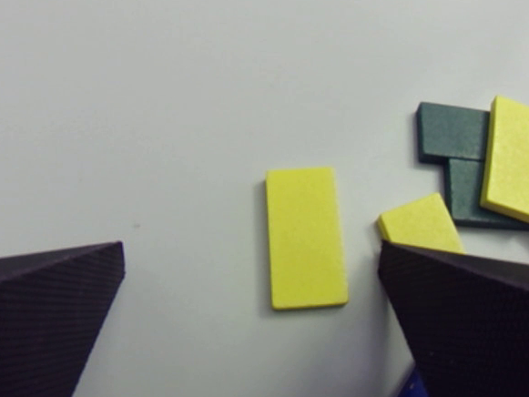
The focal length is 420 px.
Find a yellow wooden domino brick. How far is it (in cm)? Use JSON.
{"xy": [309, 277], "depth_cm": 11.1}
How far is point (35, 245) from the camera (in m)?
0.126
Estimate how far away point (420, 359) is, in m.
0.082
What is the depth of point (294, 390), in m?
0.100
